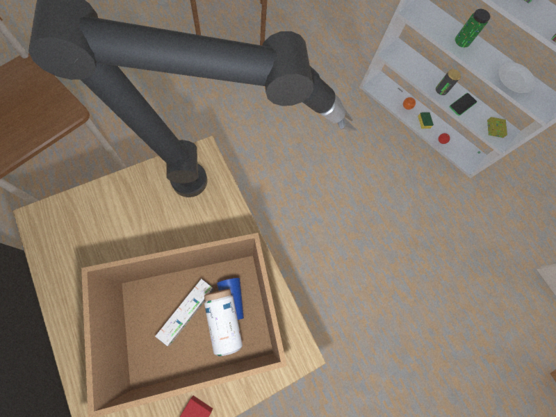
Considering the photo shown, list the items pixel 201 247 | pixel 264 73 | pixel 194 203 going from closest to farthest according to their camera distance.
1. pixel 264 73
2. pixel 201 247
3. pixel 194 203

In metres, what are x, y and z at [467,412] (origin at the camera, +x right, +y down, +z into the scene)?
(0.848, 0.913, 1.477)

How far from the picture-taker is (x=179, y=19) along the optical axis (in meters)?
2.075

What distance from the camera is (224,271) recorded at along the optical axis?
97.1 cm

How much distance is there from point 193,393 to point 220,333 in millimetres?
204

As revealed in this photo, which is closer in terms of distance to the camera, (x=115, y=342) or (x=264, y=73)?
(x=264, y=73)

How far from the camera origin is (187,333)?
906 mm

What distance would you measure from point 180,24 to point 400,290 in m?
2.020

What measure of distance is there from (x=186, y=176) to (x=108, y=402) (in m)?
0.558

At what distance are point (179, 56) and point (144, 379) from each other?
78.9 cm

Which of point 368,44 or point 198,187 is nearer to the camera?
point 198,187

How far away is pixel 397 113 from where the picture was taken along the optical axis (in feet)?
6.443

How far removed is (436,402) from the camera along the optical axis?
1.479m

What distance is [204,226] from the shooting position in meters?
1.013

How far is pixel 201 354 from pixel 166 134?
584mm

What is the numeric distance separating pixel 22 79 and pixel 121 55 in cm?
114.6

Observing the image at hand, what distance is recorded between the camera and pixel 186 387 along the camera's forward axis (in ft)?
2.210

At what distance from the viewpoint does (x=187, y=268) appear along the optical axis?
0.950m

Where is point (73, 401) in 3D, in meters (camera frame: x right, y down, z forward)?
(-0.517, 0.487, 0.834)

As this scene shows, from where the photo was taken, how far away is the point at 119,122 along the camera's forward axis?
179.9 centimetres

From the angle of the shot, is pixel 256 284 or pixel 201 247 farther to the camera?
pixel 256 284

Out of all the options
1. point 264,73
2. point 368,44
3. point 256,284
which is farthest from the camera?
point 368,44

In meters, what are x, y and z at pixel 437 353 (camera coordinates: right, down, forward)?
(0.749, 0.680, 1.549)
